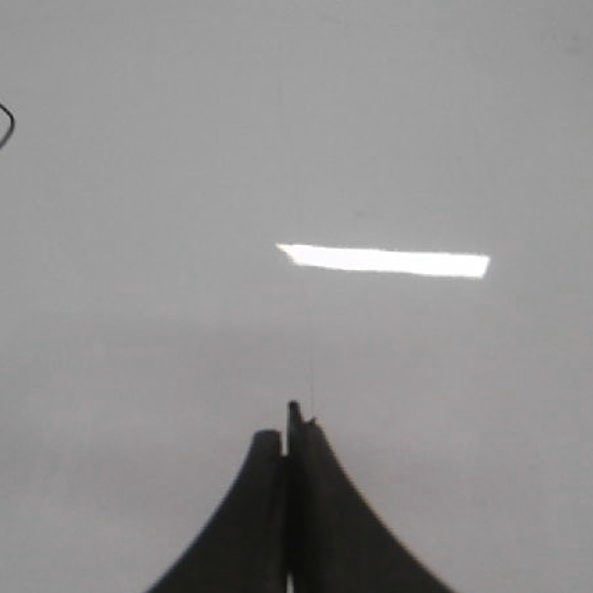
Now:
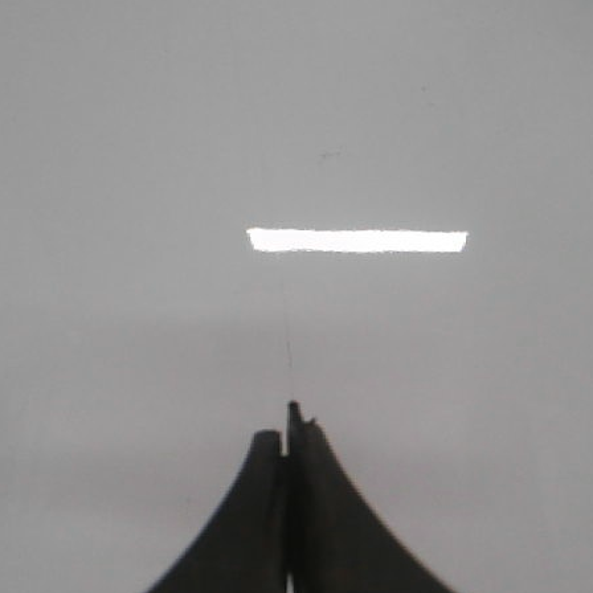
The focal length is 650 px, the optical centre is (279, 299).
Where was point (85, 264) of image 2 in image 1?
[124, 304]
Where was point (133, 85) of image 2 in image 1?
[182, 138]
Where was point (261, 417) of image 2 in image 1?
hidden
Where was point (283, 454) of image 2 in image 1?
on the gripper
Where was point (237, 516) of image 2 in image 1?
on the gripper
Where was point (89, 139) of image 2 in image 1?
[137, 187]
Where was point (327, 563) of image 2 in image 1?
on the gripper
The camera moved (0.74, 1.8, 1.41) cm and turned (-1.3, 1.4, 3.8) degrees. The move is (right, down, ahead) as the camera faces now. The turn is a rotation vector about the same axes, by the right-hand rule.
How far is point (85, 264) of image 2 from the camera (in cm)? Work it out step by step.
Same point in image 1: (124, 304)
Lens distortion: small
With the camera's turn undone = (124, 304) rotated by (1.3, -1.4, -3.8) degrees = (107, 300)
Parallax in y = 300 - 264 = 36 px
Pixels from centre = 300 - 299 = 1 px
Depth = (focal length × move down - pixels from centre × move ahead) / parallax = (650 × 1.8 - 1 × 1.41) / 36 = (1170 - 1.41) / 36 = 1168.59 / 36 = 32.5 cm
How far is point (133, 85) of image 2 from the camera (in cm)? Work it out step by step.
Same point in image 1: (182, 138)
Lens distortion: small
With the camera's turn undone = (182, 138) rotated by (1.3, -1.4, -3.8) degrees = (154, 129)
Parallax in y = 129 - 85 = 44 px
Pixels from centre = 129 - 299 = -170 px
Depth = (focal length × move down - pixels from centre × move ahead) / parallax = (650 × 1.8 - (-170) × 1.41) / 44 = (1170 - (-239.7)) / 44 = 1409.7 / 44 = 32.0 cm
